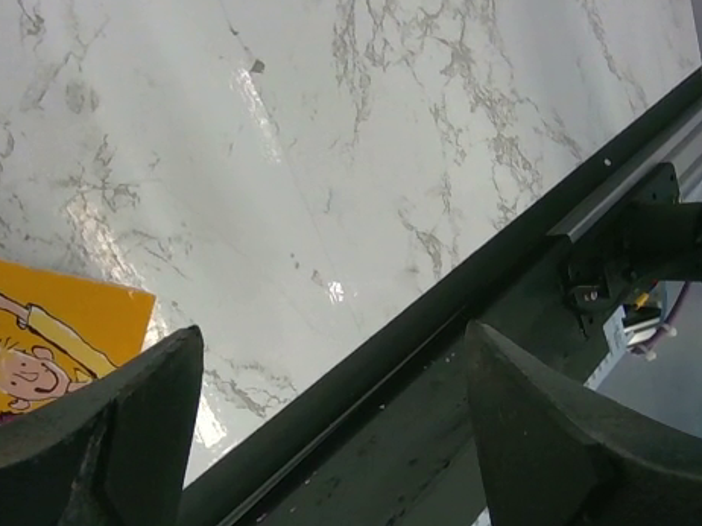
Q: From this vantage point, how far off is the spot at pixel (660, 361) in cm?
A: 54.9 cm
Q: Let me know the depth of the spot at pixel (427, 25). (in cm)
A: 35.7 cm
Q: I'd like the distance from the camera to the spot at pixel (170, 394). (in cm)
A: 11.9 cm
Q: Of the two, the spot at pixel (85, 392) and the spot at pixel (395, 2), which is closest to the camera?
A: The spot at pixel (85, 392)
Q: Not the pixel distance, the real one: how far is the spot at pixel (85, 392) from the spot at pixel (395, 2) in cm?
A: 30.3 cm
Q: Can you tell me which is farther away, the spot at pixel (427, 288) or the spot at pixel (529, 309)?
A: The spot at pixel (529, 309)
